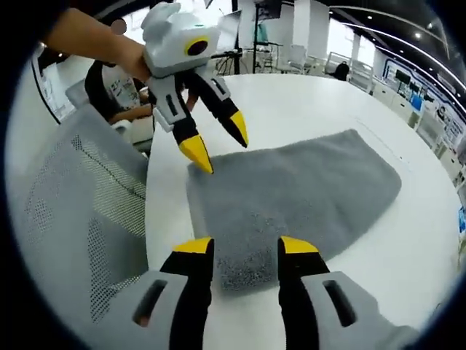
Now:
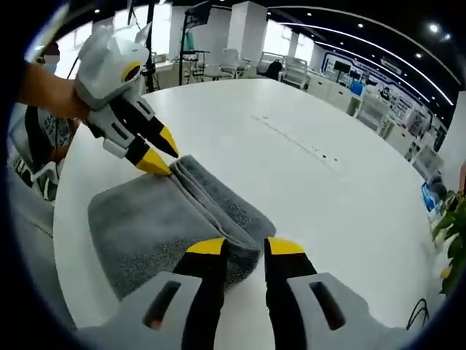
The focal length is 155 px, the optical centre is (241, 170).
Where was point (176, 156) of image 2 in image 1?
moved
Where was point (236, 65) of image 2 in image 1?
[303, 62]
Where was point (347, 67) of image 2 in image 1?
[407, 78]
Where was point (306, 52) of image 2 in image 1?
[367, 56]
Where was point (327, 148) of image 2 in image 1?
[401, 152]
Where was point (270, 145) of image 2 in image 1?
[369, 140]
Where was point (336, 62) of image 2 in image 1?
[397, 71]
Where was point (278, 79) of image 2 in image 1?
[347, 81]
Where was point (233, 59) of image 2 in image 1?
[301, 55]
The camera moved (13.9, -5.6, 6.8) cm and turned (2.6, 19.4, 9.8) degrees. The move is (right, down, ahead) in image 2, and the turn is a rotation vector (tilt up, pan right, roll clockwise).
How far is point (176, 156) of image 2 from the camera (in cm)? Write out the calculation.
Match in image 1: it moved, so can't triangulate
Estimated depth ≈ 21.8 cm
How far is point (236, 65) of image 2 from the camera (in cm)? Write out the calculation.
Match in image 1: (303, 62)
Lens distortion: too large to triangulate
Estimated depth ≈ 270.5 cm
